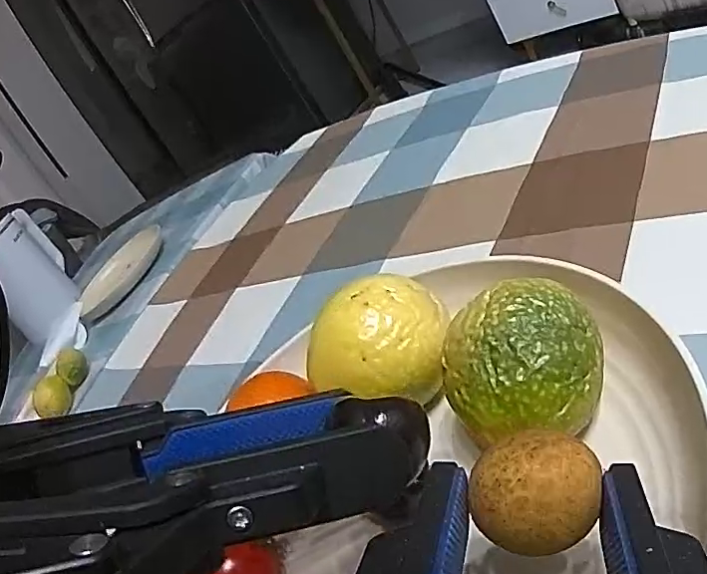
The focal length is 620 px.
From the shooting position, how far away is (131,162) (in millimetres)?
2991

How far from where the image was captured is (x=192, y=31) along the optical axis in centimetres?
211.6

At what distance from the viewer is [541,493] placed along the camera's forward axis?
4.14 inches

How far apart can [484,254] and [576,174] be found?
6.3 centimetres

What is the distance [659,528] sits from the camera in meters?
0.082

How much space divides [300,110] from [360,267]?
6.407 ft

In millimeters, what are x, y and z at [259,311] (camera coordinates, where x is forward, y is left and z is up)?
(360, 56, -14)

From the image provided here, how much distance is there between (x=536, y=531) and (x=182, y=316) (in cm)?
36.5

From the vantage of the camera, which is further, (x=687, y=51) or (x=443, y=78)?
(x=443, y=78)

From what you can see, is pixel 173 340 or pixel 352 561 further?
pixel 173 340

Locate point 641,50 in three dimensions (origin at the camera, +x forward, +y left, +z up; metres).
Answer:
(0.348, -0.179, 0.161)

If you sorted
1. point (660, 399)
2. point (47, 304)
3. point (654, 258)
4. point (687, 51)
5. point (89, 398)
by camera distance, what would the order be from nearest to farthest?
1. point (660, 399)
2. point (654, 258)
3. point (687, 51)
4. point (89, 398)
5. point (47, 304)

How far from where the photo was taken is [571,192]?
26.7 centimetres

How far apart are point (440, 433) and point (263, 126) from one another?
2.251 m

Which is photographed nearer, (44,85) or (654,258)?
(654,258)

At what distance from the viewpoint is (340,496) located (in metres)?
0.127

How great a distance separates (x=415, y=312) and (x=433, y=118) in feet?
0.928

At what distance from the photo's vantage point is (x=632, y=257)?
0.213 metres

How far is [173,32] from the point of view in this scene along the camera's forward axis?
2.168 metres

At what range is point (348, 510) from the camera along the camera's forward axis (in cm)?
12.8

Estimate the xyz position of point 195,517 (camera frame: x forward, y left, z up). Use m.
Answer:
(0.102, 0.030, -0.040)

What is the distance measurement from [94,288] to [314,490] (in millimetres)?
958

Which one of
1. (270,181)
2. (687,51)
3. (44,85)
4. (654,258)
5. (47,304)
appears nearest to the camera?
(654,258)
